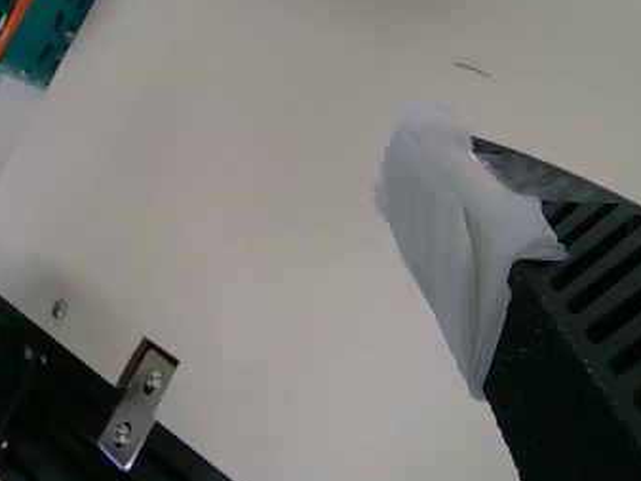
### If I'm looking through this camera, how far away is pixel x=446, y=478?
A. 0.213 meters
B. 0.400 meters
B

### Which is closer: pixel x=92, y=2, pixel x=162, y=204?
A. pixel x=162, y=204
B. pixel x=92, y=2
A

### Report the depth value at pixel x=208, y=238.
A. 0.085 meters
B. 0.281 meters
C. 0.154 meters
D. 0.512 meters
D

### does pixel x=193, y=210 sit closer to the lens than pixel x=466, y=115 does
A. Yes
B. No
B

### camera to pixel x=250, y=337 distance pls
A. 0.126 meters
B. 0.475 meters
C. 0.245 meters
B

